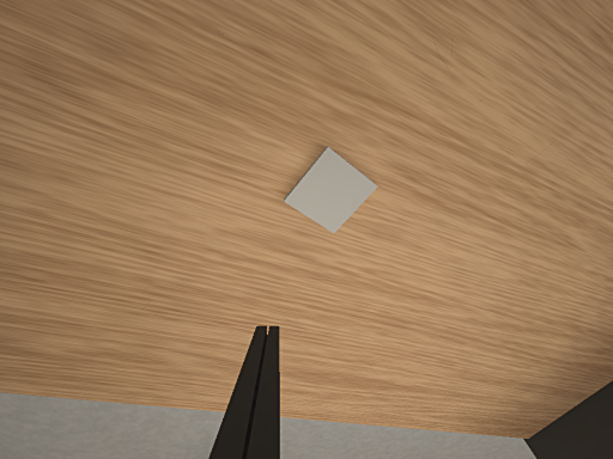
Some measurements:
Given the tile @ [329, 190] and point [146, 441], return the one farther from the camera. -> point [146, 441]
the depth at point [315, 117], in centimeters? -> 30.2
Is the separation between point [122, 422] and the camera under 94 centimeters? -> no
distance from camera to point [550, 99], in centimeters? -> 32.6
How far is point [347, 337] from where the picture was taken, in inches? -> 19.3
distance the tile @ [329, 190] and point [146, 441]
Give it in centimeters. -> 268.6
